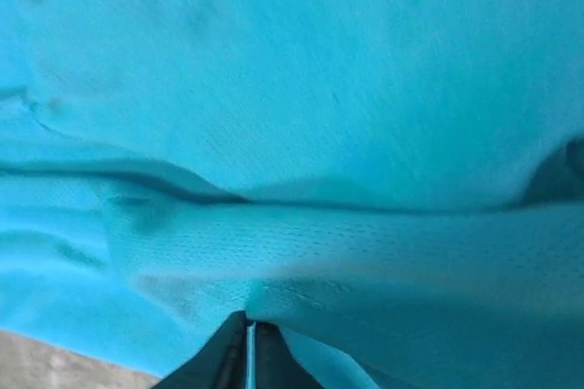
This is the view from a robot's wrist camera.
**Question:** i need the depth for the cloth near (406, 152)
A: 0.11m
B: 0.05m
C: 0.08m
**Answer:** A

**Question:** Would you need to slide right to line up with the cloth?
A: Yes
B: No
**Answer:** A

